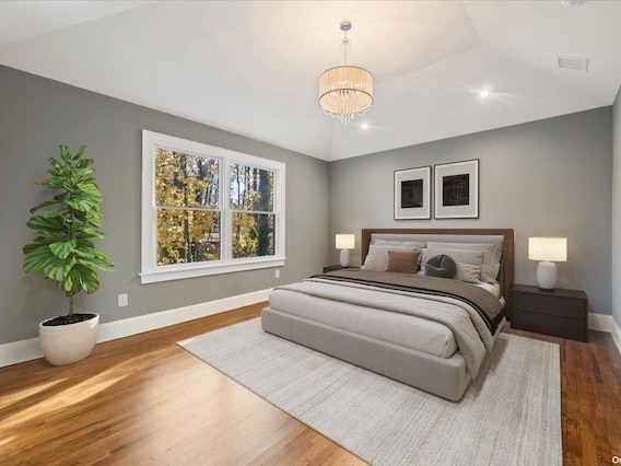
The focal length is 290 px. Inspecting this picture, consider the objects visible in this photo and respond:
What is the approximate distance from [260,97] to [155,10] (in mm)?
1476

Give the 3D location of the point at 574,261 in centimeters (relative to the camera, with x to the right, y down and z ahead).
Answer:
(321, 35, 330)

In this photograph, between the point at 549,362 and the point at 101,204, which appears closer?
the point at 549,362

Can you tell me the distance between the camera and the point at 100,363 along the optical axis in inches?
104

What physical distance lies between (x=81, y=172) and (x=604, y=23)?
441 cm

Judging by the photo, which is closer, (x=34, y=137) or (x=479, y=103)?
(x=34, y=137)

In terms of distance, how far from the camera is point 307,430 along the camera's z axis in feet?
5.57

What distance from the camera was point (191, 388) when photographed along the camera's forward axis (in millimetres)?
2199

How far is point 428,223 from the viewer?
14.9 feet

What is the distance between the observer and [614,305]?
2.94m

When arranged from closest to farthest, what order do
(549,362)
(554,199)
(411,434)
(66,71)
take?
(411,434) → (549,362) → (66,71) → (554,199)

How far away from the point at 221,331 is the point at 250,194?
7.23 feet

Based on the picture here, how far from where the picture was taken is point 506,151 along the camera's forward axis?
3790 millimetres

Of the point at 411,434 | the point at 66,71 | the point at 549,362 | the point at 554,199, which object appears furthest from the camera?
the point at 554,199

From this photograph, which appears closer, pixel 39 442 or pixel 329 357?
pixel 39 442

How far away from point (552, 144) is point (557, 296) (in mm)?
1909

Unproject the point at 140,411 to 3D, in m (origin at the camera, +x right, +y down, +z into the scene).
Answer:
(-1.11, 1.18, 1.94)

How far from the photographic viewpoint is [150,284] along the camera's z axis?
3506 millimetres

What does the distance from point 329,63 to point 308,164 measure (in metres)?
2.27

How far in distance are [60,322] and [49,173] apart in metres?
1.39

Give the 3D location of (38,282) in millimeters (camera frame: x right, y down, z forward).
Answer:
(-2535, 466, 2800)

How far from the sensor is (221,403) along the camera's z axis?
2002mm

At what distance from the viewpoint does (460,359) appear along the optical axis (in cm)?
193
